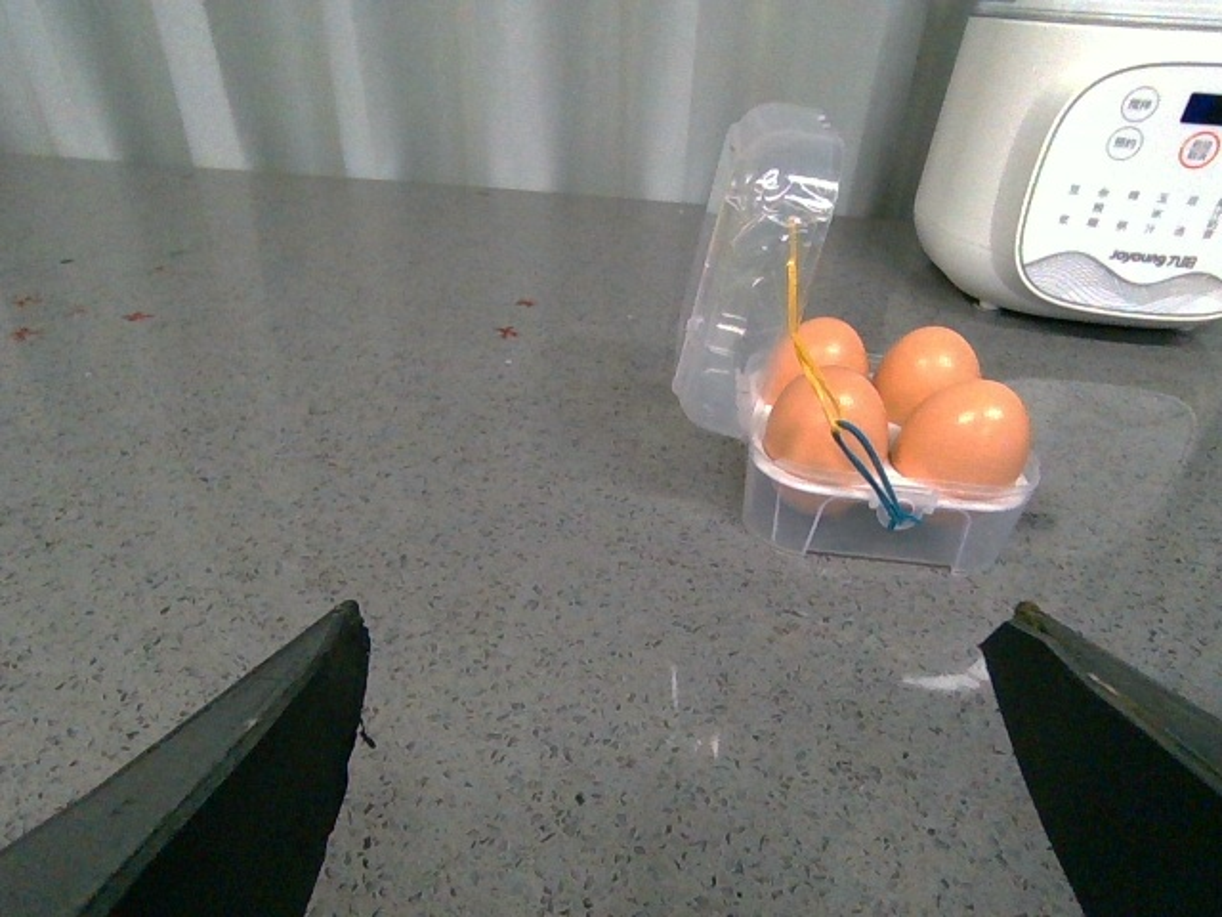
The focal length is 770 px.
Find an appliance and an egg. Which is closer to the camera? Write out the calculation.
Appliance: pixel (1072, 190), depth ≈ 41.9 cm
Egg: pixel (969, 430), depth ≈ 24.9 cm
Comparison: 24.9 < 41.9
Closer to the camera: egg
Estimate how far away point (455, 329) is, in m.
0.428
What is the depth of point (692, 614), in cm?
24.4
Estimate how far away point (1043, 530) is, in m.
0.295
